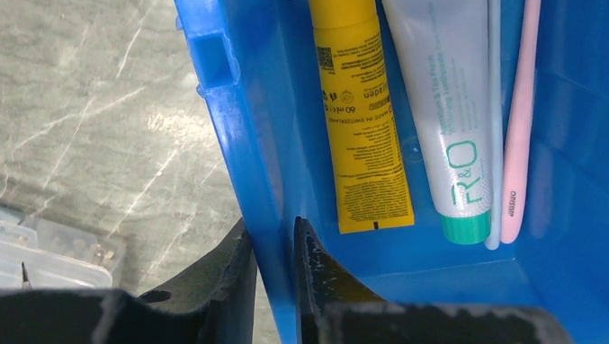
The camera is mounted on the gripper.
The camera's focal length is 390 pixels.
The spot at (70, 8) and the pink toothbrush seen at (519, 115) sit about 24 cm from each other.
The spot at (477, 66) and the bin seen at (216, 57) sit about 14 cm from each other.
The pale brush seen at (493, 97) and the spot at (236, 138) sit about 15 cm from each other.
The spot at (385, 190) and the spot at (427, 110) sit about 5 cm from each other.
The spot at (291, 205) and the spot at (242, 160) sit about 5 cm from each other.
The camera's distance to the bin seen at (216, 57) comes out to 10 cm.
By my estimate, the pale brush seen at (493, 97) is 20 cm from the camera.
